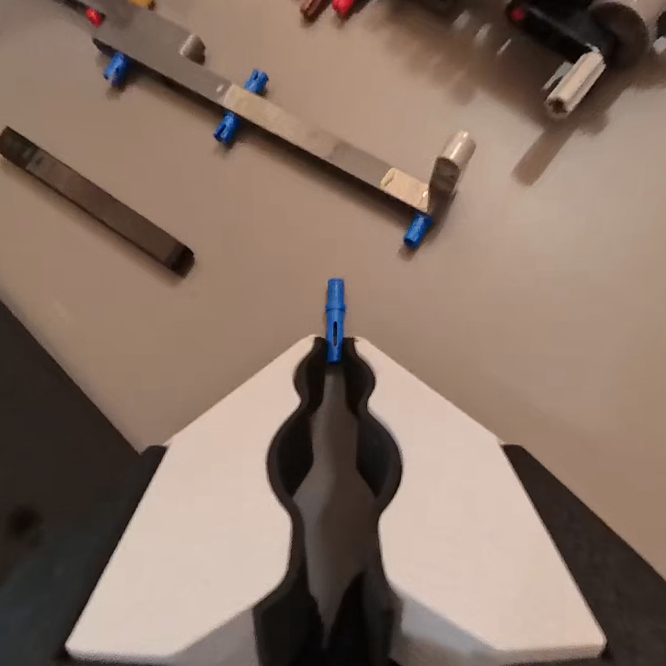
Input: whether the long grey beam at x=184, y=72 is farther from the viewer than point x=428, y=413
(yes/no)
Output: Yes
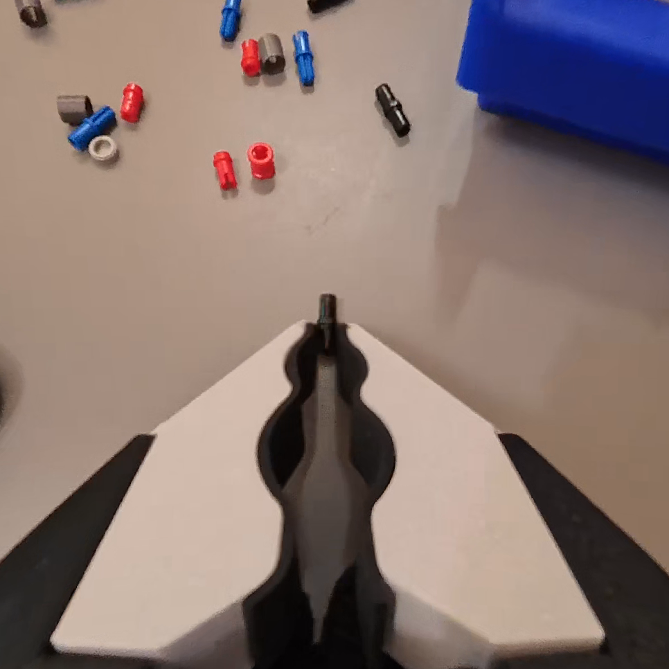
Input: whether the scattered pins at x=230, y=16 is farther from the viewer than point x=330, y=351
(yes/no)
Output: Yes
